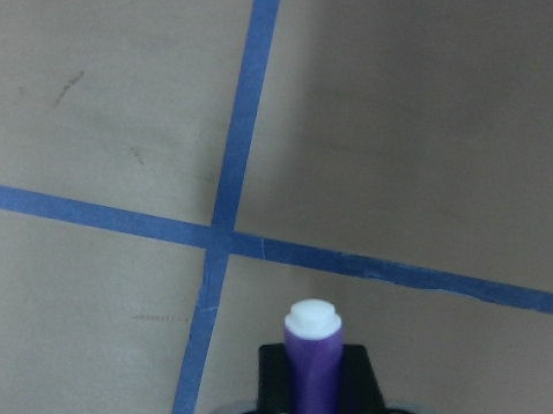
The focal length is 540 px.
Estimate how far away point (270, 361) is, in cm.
14.3
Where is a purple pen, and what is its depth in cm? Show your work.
Location: (311, 322)
Opposite edges: (292, 380), (338, 380)
Size in the image = 338 - 292 = 46 px
Actual size ≈ 1.2 cm
Distance from the camera = focal length × actual size / size in the image = 540 × 1.2 / 46 = 14.1 cm
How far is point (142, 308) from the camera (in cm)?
23.5
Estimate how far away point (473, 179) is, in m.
0.231
